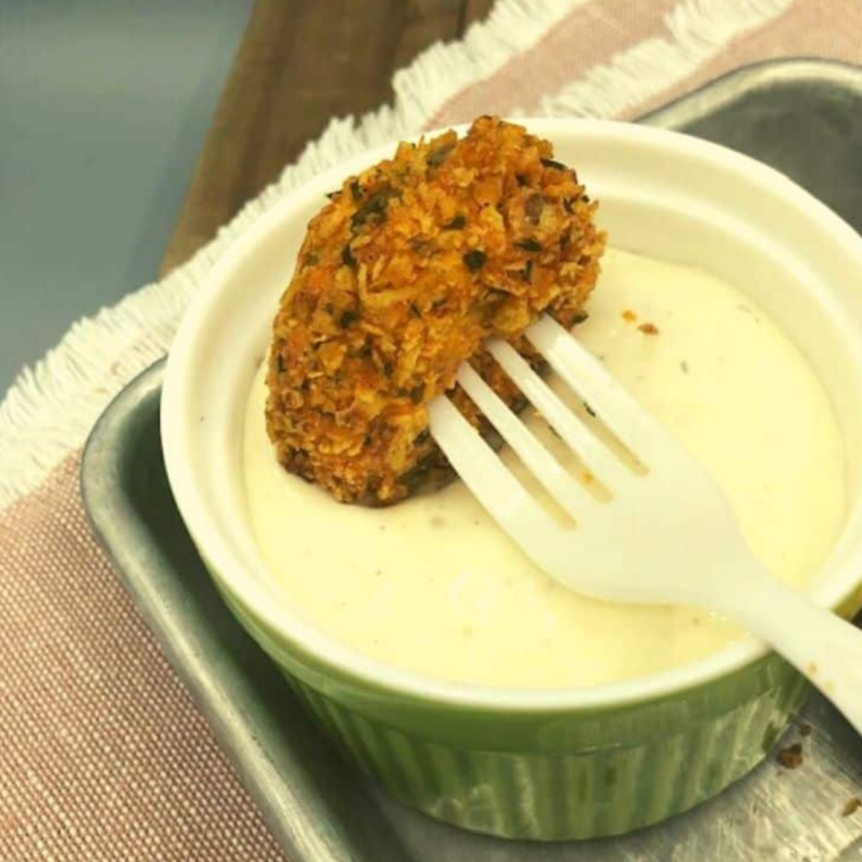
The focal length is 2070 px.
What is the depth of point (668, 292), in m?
0.289
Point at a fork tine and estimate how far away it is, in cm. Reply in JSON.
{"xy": [526, 446], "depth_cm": 26.1}
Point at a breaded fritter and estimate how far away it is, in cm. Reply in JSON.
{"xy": [420, 301], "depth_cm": 25.4}
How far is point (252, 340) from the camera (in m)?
0.288
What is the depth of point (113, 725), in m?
0.307
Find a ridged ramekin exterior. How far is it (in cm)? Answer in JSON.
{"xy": [544, 745], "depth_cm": 24.4}
